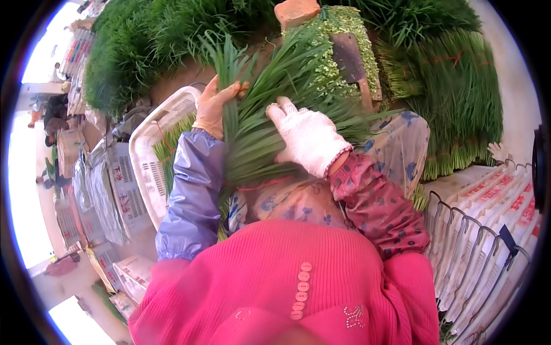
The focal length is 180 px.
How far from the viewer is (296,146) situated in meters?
0.279

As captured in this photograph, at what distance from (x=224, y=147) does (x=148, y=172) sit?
2.022 feet

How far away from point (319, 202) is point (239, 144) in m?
0.179

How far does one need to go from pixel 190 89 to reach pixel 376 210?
0.629 metres

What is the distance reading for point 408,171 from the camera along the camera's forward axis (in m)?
0.319

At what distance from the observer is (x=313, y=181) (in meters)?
0.324

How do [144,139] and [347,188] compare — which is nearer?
[347,188]

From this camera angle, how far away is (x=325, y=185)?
1.037 ft

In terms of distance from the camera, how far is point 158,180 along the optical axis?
0.723 m

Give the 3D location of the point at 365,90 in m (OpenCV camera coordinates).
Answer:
(0.270, -0.240, 0.452)

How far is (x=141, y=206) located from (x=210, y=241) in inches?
37.78

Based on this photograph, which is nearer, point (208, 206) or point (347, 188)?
point (347, 188)

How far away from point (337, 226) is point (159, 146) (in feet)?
2.786

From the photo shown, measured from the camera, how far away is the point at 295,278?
0.169m

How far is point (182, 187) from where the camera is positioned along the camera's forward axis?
0.282 meters

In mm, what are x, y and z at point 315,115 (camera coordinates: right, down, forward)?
(64, -90, 283)

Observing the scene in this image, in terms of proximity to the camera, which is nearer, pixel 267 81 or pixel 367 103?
pixel 267 81

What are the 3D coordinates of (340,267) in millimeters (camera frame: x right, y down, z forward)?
(75, 117, 175)

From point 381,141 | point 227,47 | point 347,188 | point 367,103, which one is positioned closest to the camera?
point 347,188

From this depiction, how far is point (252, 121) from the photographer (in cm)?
33.1

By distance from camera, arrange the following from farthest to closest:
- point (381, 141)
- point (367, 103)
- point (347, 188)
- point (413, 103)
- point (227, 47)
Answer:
point (413, 103)
point (367, 103)
point (381, 141)
point (227, 47)
point (347, 188)

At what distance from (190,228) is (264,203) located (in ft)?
0.469

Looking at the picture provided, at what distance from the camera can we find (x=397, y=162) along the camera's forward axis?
0.332m
